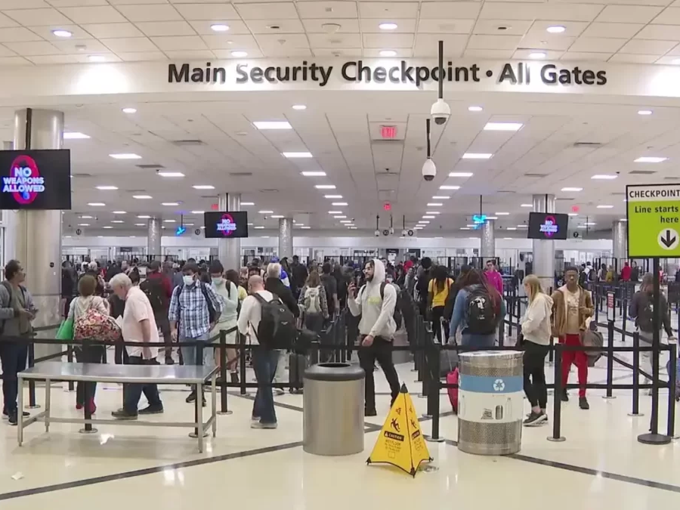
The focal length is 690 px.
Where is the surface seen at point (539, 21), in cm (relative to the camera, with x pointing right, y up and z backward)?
(219, 257, -751)

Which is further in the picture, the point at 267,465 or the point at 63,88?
the point at 63,88

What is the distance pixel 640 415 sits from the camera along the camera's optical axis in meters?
7.74

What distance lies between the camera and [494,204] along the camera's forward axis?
88.6 ft

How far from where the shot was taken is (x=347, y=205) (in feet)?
91.4

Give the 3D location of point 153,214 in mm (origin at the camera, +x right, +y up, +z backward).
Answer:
(-8862, 1935, -32977)

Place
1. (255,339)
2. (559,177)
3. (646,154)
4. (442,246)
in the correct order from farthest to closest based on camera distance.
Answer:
(442,246) > (559,177) > (646,154) > (255,339)

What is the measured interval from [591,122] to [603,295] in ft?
48.0

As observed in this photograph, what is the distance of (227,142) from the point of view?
13.7 metres

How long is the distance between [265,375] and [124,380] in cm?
148

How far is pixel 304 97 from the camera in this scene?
9.47 metres

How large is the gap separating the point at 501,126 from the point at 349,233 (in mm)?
33314

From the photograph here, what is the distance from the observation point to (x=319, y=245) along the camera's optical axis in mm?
42683

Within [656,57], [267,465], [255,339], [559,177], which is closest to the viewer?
[267,465]

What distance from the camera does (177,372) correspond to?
6405 mm

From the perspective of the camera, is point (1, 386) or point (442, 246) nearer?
point (1, 386)

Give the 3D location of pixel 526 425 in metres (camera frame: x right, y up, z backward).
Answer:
(1.95, -1.78, -7.16)

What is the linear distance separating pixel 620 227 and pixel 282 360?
30.5 meters

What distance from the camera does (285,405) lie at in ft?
27.1

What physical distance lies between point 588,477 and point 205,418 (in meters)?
4.17

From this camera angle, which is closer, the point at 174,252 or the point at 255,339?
the point at 255,339

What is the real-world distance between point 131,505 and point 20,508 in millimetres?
766

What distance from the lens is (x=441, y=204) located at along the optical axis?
88.7 ft
